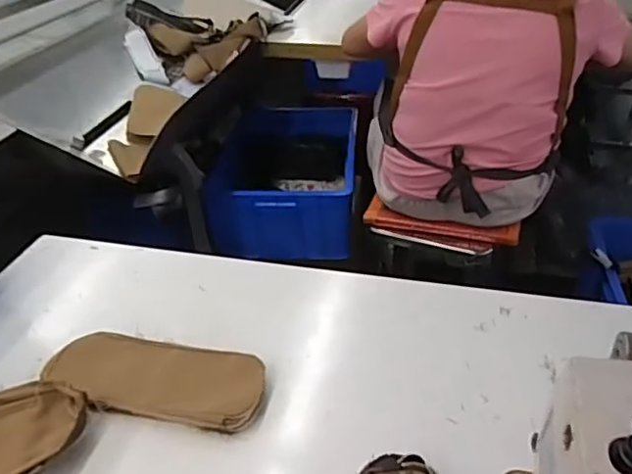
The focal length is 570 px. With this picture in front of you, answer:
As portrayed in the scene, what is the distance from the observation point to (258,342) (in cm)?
54.3

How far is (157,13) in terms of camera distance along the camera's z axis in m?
1.368

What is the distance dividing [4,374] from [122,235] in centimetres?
81.3

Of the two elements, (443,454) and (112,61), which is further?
(112,61)

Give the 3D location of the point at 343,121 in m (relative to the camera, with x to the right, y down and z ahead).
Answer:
(0.075, -0.313, 1.545)

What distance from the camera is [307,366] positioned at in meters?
0.517

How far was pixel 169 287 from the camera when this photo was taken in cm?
62.4

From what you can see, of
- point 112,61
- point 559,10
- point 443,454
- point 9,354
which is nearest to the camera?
point 443,454

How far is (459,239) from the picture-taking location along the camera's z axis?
115.6cm

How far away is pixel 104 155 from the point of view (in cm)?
103.9

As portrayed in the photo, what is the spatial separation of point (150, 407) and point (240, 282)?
17.8cm

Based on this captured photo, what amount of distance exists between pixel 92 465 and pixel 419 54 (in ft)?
2.799

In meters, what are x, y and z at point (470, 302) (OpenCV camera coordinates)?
(0.159, 0.067, 0.578)

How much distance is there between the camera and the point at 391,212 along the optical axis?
1197 mm

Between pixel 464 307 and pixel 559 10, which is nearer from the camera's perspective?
pixel 464 307

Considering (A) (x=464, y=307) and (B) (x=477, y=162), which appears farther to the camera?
(B) (x=477, y=162)

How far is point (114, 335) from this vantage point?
0.535 m

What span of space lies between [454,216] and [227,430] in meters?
0.768

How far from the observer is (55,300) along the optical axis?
615 millimetres

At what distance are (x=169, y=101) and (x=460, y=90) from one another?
1.957 feet

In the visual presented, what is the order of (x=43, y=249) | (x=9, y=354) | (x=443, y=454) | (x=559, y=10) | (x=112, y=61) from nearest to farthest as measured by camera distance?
(x=443, y=454), (x=9, y=354), (x=43, y=249), (x=559, y=10), (x=112, y=61)

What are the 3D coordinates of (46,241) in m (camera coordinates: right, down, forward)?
(-0.324, 0.005, 0.698)

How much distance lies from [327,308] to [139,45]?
978 mm
